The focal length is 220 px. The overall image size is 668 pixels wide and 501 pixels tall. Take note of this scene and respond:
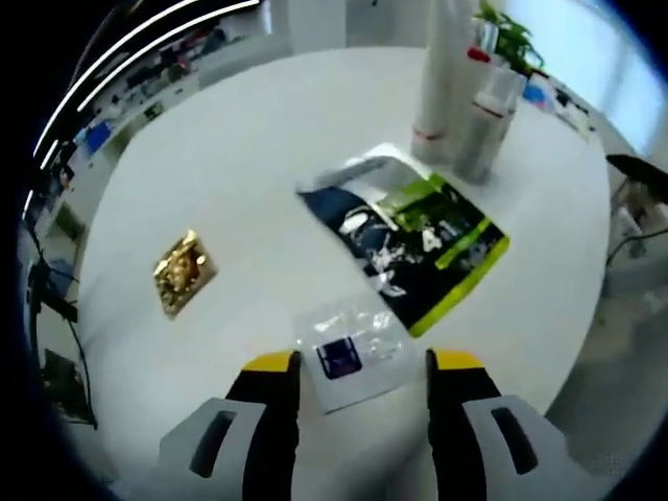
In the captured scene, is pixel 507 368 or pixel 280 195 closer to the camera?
pixel 507 368

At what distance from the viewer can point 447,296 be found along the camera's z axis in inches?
5.51

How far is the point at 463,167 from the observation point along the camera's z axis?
186 millimetres

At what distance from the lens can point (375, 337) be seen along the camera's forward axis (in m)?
0.129

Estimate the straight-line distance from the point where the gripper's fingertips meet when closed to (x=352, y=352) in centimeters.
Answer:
0.7

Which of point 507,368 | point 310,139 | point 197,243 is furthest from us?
point 310,139

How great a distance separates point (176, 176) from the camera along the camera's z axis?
0.712ft

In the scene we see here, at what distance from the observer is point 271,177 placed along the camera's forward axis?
0.199 metres

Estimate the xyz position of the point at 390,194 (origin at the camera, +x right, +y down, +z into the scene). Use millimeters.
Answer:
(30, -52, 179)

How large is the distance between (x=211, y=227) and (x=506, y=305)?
257 millimetres

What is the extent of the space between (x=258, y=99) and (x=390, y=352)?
47.5cm

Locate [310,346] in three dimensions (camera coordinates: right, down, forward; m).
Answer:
(-0.027, 0.054, 0.126)

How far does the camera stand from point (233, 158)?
22.3 cm

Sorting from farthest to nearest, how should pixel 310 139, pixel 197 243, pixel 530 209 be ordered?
pixel 310 139 → pixel 530 209 → pixel 197 243

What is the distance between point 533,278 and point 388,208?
14.3 cm

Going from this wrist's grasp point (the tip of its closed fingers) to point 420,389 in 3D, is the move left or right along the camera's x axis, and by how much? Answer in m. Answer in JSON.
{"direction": "right", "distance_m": 0.042}

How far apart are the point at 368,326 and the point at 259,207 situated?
13.6 cm

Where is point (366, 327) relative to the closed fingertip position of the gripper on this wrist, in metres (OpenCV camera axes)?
(0.010, -0.007, 0.008)

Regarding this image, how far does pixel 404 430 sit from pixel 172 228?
0.269 meters

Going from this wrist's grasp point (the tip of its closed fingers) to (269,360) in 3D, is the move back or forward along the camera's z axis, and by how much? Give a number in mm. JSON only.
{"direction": "back", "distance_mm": 32}

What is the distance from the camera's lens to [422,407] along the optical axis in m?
0.107

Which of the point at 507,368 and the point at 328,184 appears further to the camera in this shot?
the point at 328,184

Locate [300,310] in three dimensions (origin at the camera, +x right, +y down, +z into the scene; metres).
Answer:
(-0.036, 0.035, 0.138)

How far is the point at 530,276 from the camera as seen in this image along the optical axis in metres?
0.146

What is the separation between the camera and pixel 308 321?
0.134 metres

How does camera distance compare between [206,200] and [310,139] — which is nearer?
[206,200]

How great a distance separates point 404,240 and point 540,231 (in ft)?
0.517
